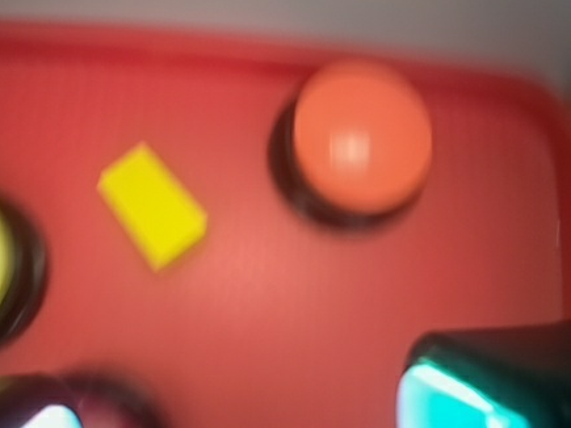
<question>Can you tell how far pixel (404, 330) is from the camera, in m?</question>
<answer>0.239 m</answer>
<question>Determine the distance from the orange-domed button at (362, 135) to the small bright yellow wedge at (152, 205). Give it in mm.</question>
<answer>112 mm</answer>
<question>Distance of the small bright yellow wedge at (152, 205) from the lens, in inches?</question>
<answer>8.7 in</answer>
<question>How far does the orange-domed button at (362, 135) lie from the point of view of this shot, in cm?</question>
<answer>22.1 cm</answer>
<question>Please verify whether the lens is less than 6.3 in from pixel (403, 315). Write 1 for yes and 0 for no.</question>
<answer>0</answer>
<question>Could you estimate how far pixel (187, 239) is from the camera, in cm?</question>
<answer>22.0 cm</answer>
